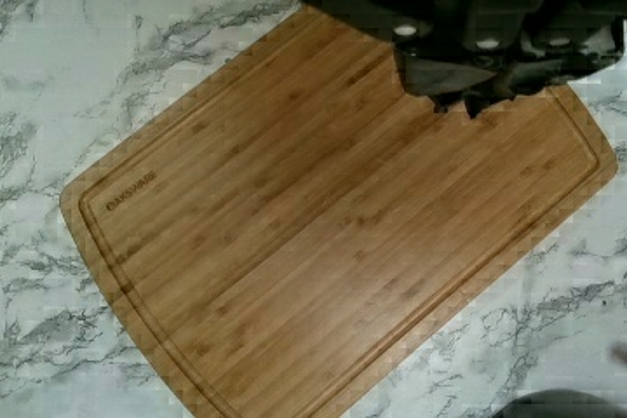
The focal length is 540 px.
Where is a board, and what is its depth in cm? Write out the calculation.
Location: (337, 235)
Edges: (227, 63), (442, 326)
Size in pixels = √((442 - 227)² + (326 - 63)²) = 340 px
Actual size ≈ 29.6 cm
Distance from the camera = focal length · actual size / size in pixels = 540 · 29.6 / 340 = 47.0 cm
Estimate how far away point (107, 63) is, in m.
0.502
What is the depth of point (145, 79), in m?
0.499
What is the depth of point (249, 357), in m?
0.439
